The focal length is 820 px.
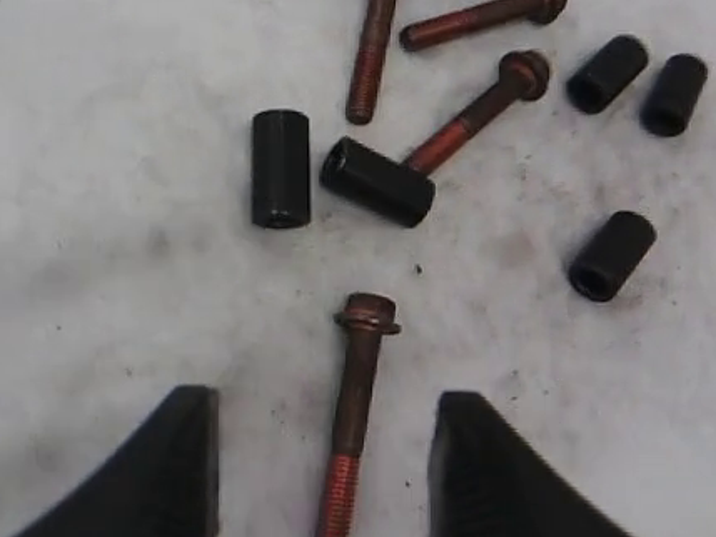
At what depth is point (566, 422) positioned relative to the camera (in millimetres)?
288

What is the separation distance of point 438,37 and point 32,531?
245mm

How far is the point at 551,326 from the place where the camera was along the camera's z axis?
0.966 feet

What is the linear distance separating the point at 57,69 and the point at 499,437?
0.181 metres

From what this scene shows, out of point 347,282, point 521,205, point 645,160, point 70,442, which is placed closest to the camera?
point 70,442

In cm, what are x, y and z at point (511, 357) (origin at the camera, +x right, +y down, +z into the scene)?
(5.2, 3.0, 28.3)

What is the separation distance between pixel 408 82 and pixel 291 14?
48mm

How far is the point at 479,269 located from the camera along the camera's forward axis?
0.285 m

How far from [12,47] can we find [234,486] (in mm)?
137

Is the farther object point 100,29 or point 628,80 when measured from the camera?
point 628,80

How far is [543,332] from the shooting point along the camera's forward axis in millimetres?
292

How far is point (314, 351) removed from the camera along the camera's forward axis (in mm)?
248

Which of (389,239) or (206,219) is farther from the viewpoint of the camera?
(389,239)

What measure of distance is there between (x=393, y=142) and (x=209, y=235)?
7.6cm

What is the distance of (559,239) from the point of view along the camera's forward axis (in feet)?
1.003

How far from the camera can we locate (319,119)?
26.8cm

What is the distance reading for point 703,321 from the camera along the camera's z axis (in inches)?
13.05

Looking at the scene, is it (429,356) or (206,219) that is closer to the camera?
(206,219)

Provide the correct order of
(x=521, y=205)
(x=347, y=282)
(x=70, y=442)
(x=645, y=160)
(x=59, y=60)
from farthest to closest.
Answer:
(x=645, y=160) → (x=521, y=205) → (x=347, y=282) → (x=59, y=60) → (x=70, y=442)

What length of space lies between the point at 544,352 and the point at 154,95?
0.156m

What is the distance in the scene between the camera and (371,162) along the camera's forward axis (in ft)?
0.841

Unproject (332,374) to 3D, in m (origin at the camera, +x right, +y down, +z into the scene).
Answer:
(-0.008, 0.032, 0.249)

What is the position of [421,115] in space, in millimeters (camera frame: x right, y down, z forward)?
(22, -54, 288)
